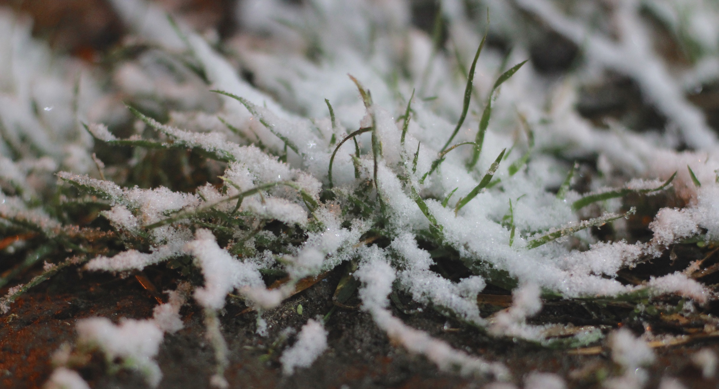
Straight-line distance, the blade of grass located at (232, 198) to the spot at pixel (274, 278)?

2.3cm

How far does the camera sit from the blade of grass located at (232, 198)?

9.2cm

Measure the straight-line distance from the spot at pixel (683, 240) to the spot at pixel (254, 206).

9.2cm

I want to know how far the spot at pixel (160, 202) is from the camera.

10.3cm

camera to the spot at pixel (274, 278) distance pls

10.5cm

How far off is the spot at pixel (683, 240) from whoever took this picture?

10.2cm

